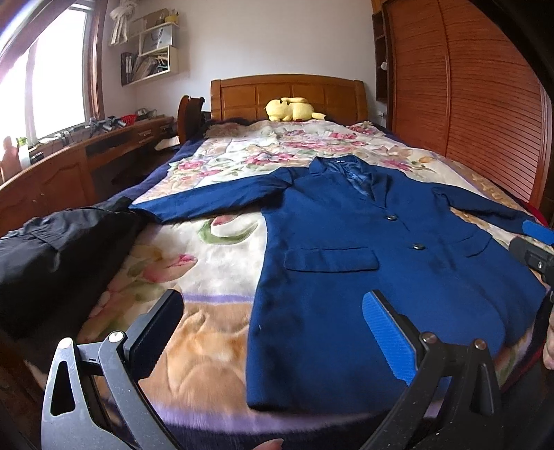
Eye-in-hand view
How far is point (116, 168) from where the picture was taken in cm? Roughly is fine. Don't use digits.
Answer: One hundred fourteen centimetres
Now find how far the wooden headboard @ (287, 93) is from the navy blue blazer @ (346, 242). (in cm) Roughly is fine. Don't use digits.
Answer: One hundred eighty-one centimetres
Tell me how far into the scene the yellow plush toy @ (294, 109) sits, measured from the camera. (in cm) Roughly is fine. Don't use digits.
Answer: One hundred forty-five centimetres
Between point (377, 192) and the wooden headboard @ (287, 93), which is at greater depth?
Answer: The wooden headboard @ (287, 93)
